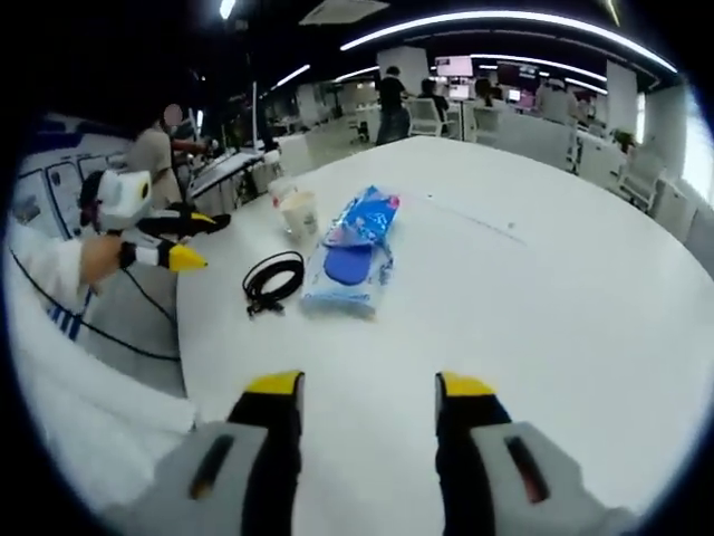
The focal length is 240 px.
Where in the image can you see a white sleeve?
(67,380)

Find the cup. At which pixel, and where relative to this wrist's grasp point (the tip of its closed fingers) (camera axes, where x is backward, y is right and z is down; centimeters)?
(299, 212), offset (-26.7, -13.3, -15.9)

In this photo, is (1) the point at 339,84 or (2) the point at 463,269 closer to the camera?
(2) the point at 463,269

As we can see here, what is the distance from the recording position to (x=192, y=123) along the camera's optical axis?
2.988 meters

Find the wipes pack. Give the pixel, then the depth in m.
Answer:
[355, 250], 0.375 m

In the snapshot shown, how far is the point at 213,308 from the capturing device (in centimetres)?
34.8

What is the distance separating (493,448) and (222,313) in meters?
0.409

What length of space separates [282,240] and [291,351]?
0.271 metres

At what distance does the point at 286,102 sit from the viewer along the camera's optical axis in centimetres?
417.1

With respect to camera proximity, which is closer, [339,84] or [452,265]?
[452,265]

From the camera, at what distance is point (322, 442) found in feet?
0.599

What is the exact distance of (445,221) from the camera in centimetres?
42.2

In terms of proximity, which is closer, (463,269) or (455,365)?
(455,365)

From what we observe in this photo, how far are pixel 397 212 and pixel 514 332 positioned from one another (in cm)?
32.8

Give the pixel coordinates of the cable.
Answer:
(273, 279)

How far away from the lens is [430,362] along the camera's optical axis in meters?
0.233

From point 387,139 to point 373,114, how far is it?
2.740 feet

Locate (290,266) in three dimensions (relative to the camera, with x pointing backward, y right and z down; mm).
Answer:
(-389, -134, -9)

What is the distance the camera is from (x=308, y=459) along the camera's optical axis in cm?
16.9

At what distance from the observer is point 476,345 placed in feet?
0.770

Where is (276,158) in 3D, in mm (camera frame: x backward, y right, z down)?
(-388, -177, -218)
